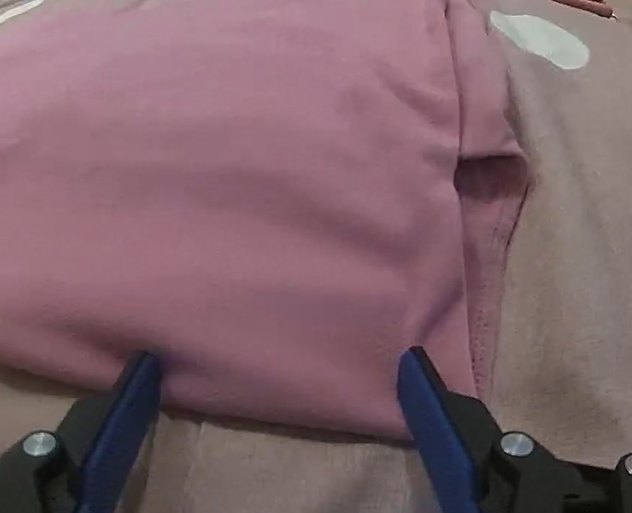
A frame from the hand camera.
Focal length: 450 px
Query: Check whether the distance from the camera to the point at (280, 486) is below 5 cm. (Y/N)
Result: N
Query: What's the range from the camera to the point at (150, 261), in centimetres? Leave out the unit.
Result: 13.6
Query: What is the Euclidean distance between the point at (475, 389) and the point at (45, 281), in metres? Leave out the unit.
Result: 0.136
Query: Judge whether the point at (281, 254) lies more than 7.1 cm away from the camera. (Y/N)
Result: Y
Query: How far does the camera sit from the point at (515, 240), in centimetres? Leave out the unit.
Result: 14.3
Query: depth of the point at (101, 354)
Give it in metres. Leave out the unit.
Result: 0.115
